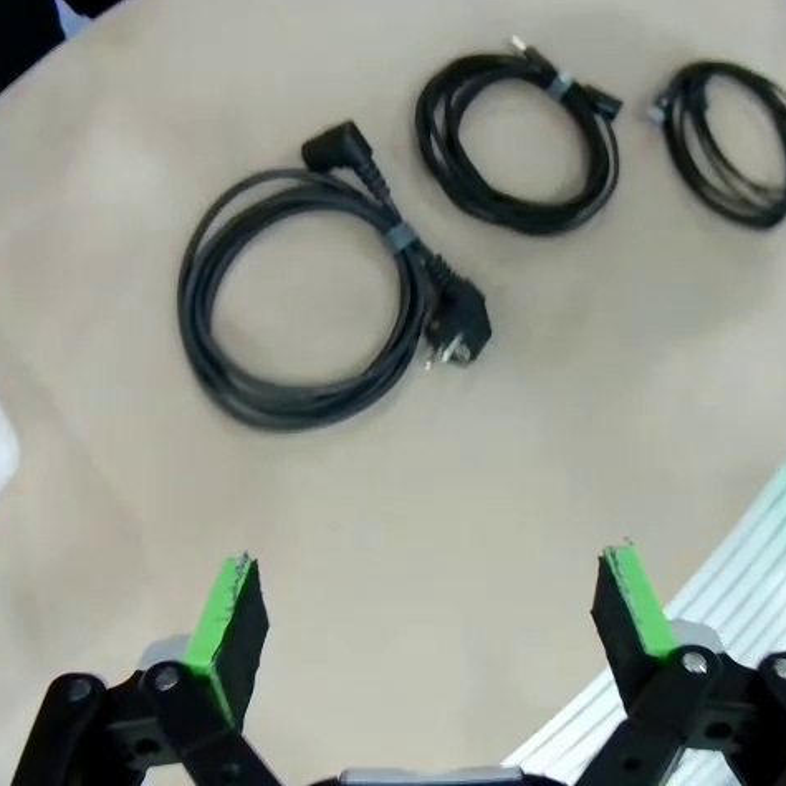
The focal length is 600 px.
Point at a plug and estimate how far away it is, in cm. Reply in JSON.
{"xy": [457, 330], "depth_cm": 34.6}
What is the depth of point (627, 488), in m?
0.394
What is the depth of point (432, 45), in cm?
37.4
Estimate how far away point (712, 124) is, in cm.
42.4
